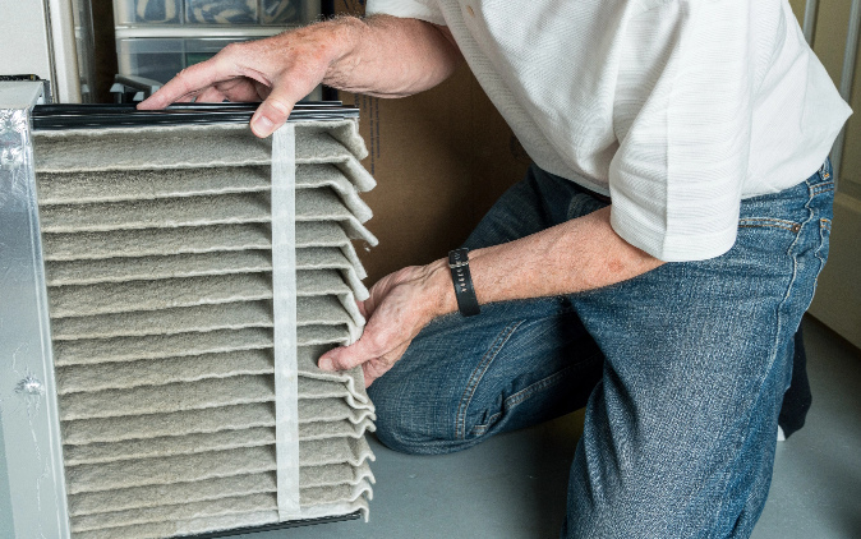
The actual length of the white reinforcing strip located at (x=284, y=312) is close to 35.7 centimeters.
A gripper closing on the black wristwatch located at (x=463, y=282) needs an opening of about 1.8 centimeters.
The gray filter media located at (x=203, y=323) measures 36.5 centimeters across.
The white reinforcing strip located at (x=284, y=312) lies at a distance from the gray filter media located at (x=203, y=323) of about 7.2 centimeters.
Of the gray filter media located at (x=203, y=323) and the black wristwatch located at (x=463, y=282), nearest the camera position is the gray filter media.
